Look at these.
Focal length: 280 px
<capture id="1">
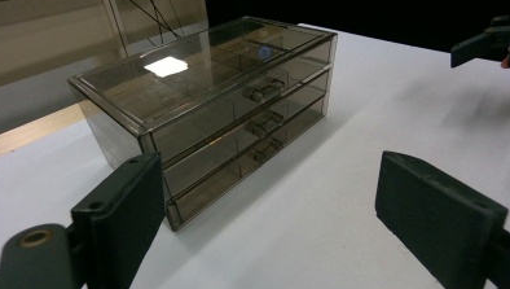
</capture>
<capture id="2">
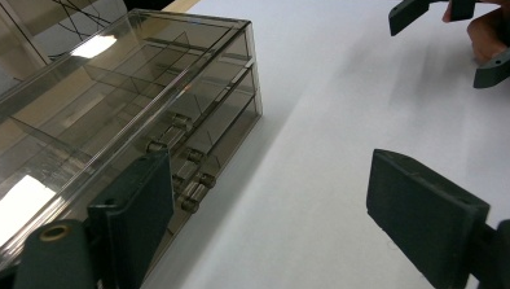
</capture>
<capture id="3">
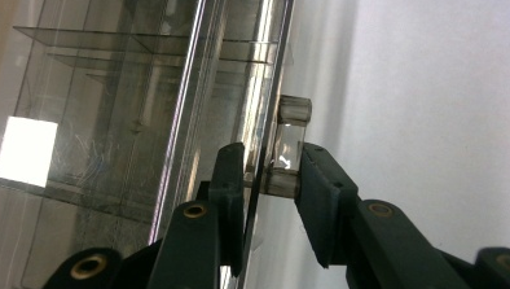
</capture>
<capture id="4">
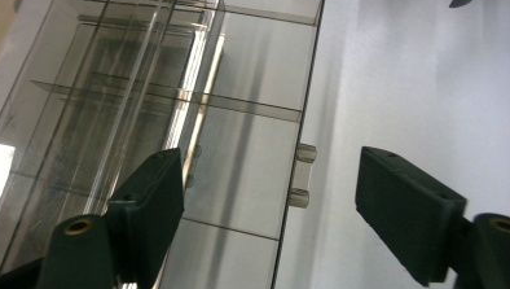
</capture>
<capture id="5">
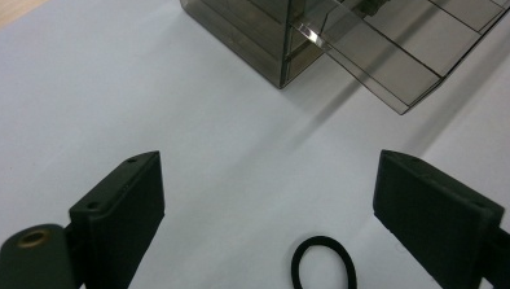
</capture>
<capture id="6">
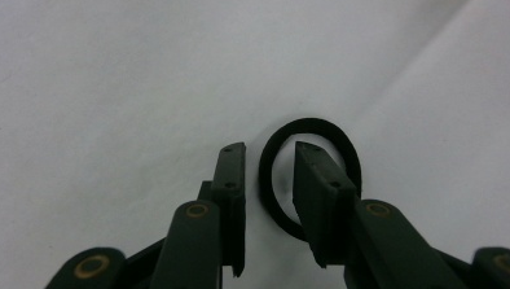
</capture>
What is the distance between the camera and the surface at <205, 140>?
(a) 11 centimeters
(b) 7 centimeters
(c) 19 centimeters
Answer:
(a)
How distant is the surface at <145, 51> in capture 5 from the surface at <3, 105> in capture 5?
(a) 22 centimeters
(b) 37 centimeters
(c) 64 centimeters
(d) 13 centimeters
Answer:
(d)
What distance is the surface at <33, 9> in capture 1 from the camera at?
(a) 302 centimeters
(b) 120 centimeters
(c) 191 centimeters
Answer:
(b)
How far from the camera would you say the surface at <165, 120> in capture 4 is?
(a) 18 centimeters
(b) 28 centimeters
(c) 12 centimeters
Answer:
(a)
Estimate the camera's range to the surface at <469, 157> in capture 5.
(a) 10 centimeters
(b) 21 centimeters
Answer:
(b)
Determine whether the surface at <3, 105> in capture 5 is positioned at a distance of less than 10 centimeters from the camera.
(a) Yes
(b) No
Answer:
(b)
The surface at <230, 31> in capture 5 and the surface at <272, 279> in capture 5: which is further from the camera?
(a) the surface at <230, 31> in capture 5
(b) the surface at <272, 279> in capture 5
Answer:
(a)
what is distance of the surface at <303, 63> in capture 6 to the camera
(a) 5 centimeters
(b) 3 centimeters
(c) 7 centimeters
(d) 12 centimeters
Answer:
(d)
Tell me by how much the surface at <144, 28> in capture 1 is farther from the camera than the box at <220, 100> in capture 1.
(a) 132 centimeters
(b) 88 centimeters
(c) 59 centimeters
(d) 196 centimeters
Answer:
(a)
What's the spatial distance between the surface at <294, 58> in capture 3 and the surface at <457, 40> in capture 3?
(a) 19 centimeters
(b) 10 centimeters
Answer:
(b)
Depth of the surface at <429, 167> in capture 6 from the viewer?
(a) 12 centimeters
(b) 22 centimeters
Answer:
(a)
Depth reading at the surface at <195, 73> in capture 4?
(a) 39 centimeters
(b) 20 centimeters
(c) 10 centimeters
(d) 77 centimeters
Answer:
(b)
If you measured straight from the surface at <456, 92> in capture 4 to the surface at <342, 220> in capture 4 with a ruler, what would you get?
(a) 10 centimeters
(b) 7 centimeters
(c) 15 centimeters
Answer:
(c)
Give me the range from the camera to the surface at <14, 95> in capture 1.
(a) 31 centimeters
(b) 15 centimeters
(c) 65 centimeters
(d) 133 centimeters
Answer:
(d)
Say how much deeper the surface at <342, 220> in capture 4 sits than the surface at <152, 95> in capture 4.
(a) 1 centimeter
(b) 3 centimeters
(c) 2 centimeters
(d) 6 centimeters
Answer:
(d)
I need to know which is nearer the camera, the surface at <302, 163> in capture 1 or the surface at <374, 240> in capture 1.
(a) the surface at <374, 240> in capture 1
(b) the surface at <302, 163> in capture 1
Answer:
(a)
